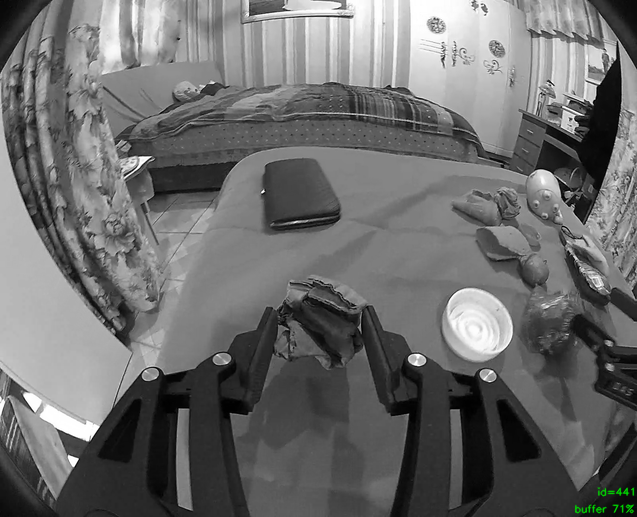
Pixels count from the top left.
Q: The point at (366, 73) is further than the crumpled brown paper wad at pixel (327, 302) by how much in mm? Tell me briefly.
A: Around 2212 millimetres deeper.
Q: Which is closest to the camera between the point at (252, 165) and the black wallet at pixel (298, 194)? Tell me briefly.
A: The black wallet at pixel (298, 194) is closest.
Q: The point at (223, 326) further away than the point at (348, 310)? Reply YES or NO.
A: YES
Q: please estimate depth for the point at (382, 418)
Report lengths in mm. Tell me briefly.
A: The depth is 117 millimetres.
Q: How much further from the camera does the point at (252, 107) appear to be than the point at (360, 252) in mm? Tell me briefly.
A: The point at (252, 107) is 829 millimetres farther back.
